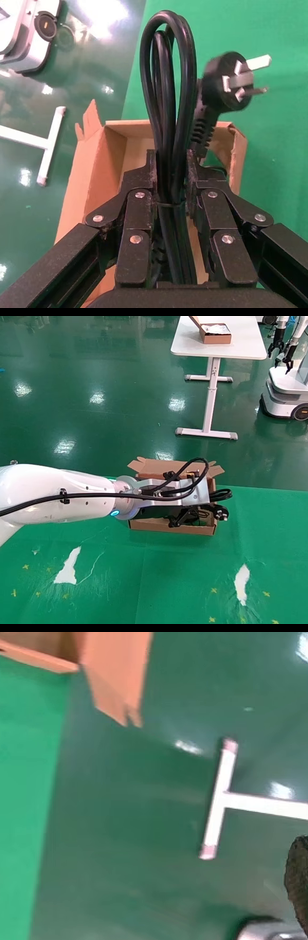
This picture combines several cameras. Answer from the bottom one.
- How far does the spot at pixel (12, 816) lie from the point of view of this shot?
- 54.8 centimeters.
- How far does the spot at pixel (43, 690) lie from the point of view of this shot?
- 56.4 centimeters.
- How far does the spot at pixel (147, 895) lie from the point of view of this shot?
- 83.0 centimeters.
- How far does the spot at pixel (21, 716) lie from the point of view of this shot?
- 54.6 centimeters.
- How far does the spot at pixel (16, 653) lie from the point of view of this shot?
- 51.4 centimeters.
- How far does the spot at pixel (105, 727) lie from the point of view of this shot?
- 73.4 centimeters.
